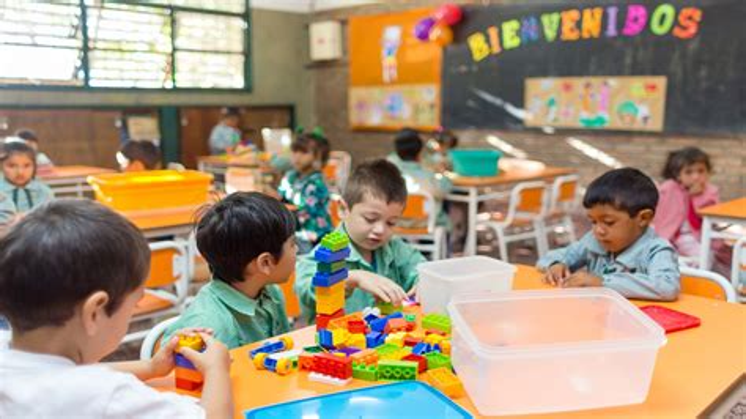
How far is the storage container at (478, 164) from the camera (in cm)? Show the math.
Edge pixels: (448, 156), (502, 156)
Real size ≈ 39.2 cm
Size in pixels = 502 − 448 = 54 px
Focal length ≈ 630 px
Depth = focal length × real size / size in pixels = 630 × 39.2 / 54 = 457.3 cm
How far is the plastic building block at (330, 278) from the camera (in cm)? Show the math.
Edge pixels: (312, 281), (347, 275)
Real size ≈ 7.7 cm
Size in pixels = √((347 − 312)² + (281 − 275)²) = 36 px
Depth = focal length × real size / size in pixels = 630 × 7.7 / 36 = 134.8 cm
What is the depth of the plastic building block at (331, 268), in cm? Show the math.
Edge pixels: (316, 268), (347, 266)
Real size ≈ 6.6 cm
Size in pixels = √((347 − 316)² + (268 − 266)²) = 31 px
Depth = focal length × real size / size in pixels = 630 × 6.6 / 31 = 134.1 cm
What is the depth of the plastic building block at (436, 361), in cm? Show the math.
Edge pixels: (426, 360), (450, 360)
Real size ≈ 4.4 cm
Size in pixels = 450 − 426 = 24 px
Depth = focal length × real size / size in pixels = 630 × 4.4 / 24 = 115.5 cm
